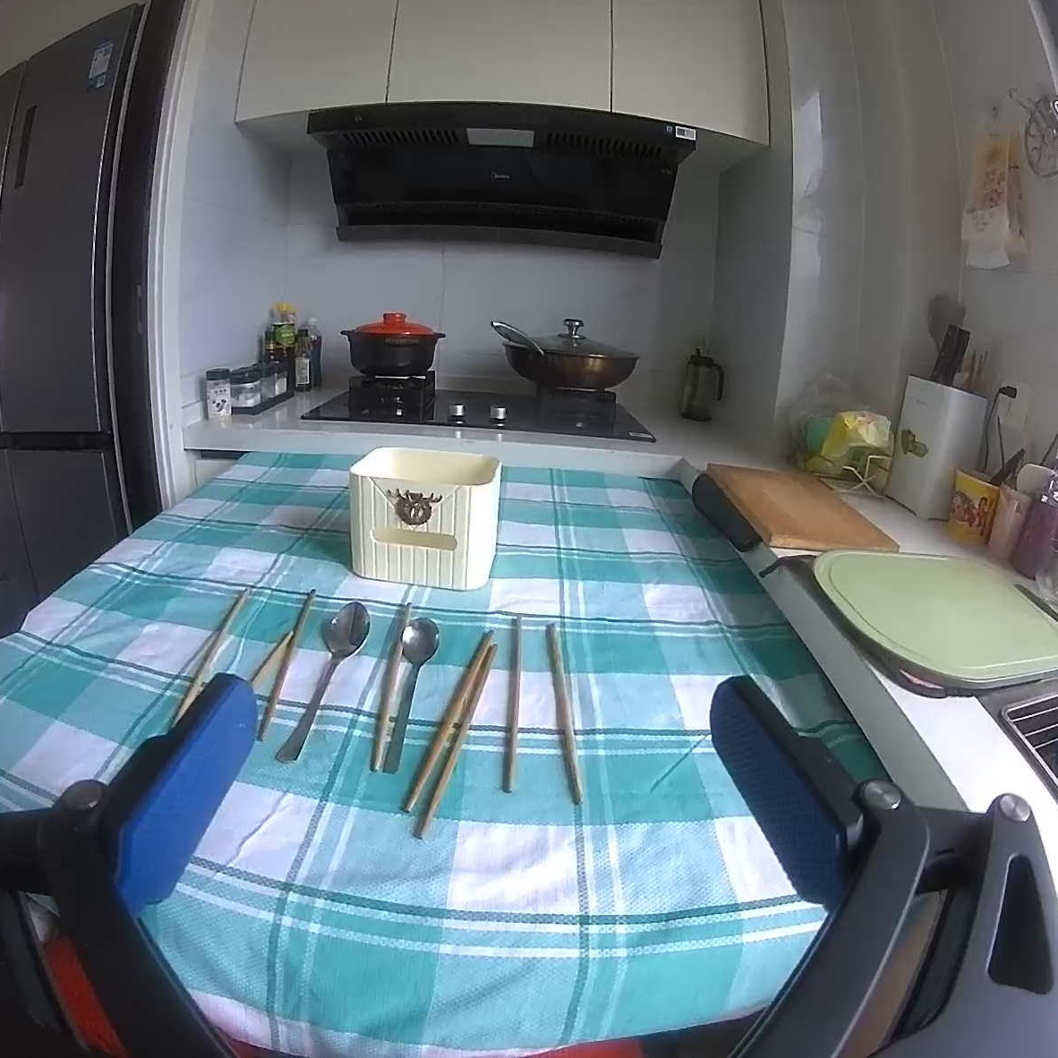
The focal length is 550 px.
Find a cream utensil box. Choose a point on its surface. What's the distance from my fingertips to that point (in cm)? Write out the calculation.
Where the fingertips would meet: at (486, 665), depth ≈ 12.9 cm
Cream utensil box: at (423, 510), depth ≈ 58.8 cm
Forward = object depth - fingertip depth = 58.8 - 12.9 = 45.9 cm
Right of the fingertips ≈ -6.3 cm
Down from the fingertips ≈ -4.0 cm
Total distance = √(forward² + right² + down²) = √(45.9² + (-6.3)² + (-4.0)²) = 46.5 cm
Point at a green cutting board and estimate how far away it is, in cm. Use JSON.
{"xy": [900, 591], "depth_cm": 48.2}
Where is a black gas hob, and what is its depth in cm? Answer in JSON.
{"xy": [373, 401], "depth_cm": 125.1}
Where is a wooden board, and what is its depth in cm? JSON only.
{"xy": [791, 510], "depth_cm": 69.3}
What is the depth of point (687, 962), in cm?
21.6
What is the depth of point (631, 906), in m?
0.258
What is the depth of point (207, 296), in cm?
106.8
